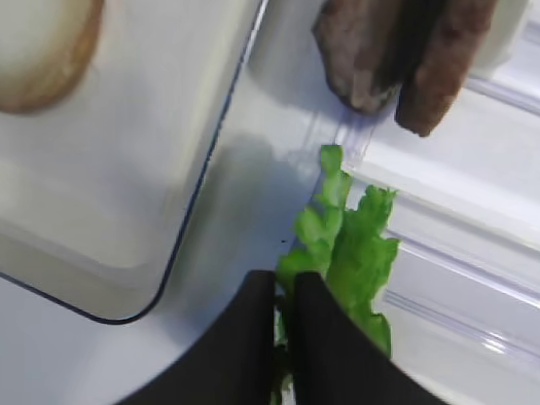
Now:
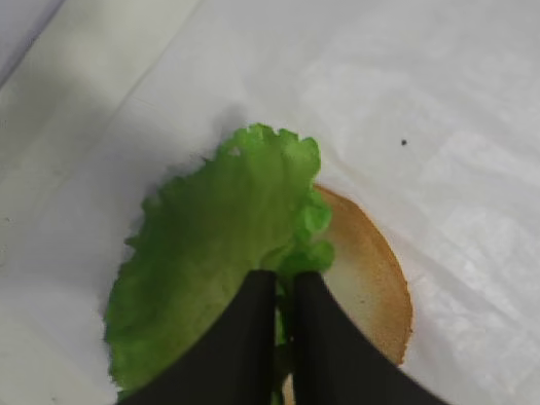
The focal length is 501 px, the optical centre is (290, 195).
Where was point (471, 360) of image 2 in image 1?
[169, 5]
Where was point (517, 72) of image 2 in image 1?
out of view
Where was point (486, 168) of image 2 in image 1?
out of view
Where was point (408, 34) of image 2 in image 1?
out of view
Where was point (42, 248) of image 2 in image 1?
out of view
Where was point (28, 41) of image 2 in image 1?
out of view
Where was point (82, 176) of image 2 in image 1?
out of view
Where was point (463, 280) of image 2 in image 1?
out of view
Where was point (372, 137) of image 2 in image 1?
out of view
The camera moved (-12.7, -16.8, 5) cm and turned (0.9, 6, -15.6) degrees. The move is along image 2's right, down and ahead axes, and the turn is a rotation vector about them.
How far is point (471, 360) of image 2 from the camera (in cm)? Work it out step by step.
Same point in image 1: (169, 5)
Lens distortion: small
With the camera's turn undone = (169, 5) rotated by (-0.9, -6, 15.6) degrees = (170, -24)
Disparity in y = -24 − 360 = -384 px
Pixels from centre = -24 − 195 = -219 px
Depth = (focal length × move down − pixels from centre × move ahead) ÷ disparity = (501 × (-16.8) − (-219) × 5) ÷ (-384) = (-8416.8 − (-1095)) ÷ (-384) = -7321.8 ÷ (-384) = 19.1 cm
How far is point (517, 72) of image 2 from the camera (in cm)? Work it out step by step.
Same point in image 1: out of view, so can't triangulate
Estimated depth ≈ 18.6 cm
